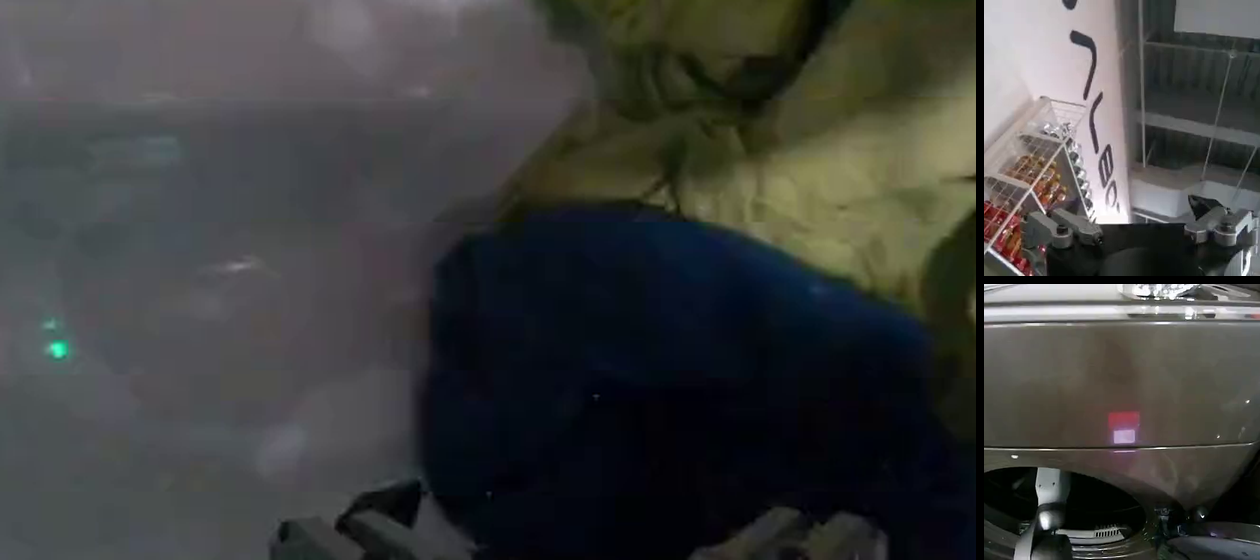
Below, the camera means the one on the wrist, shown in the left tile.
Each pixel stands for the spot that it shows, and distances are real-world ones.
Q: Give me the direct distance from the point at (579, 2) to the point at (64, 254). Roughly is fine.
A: 0.19 meters.
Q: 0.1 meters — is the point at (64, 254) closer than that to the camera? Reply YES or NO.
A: NO.
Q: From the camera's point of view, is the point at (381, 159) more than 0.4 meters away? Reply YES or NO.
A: NO.
